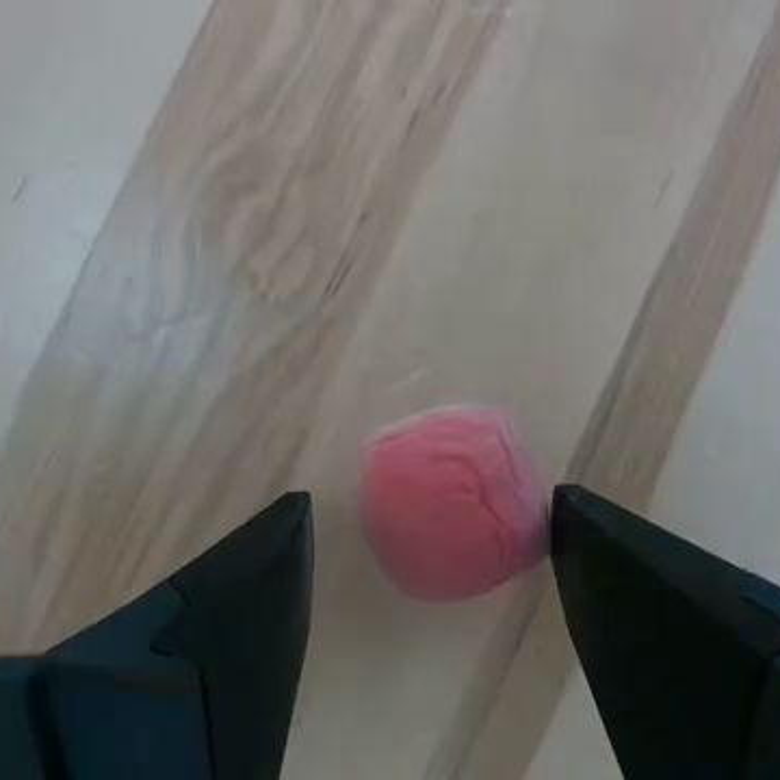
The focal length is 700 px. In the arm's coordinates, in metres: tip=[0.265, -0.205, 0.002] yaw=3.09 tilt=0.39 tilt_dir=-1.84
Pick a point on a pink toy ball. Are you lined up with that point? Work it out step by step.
Pink toy ball: at (453, 505)
Going straight down, the gripper lands at: (424, 515)
Offset right in the picture ≈ 0.004 m
Offset up in the picture ≈ 0.002 m
Picture right, in the arm's axes = (cos(yaw), sin(yaw)) = (cos(3.09), sin(3.09)) = (-0.999, 0.052)
Picture up, in the arm's axes = (-sin(yaw), cos(yaw)) = (-0.052, -0.999)
Move = offset right * picture right + offset up * picture up = 0.004 * (-0.999, 0.052) + 0.002 * (-0.052, -0.999) = (-0.004, -0.002) m
Target = tip + move = (0.265, -0.205) + (-0.004, -0.002) = (0.261, -0.207) m
Length of the move = sqrt((-0.004)^2 + (-0.002)^2) = 0.004 m
Lined up (within 0.02 m)? 0.004 < 0.02, so yes
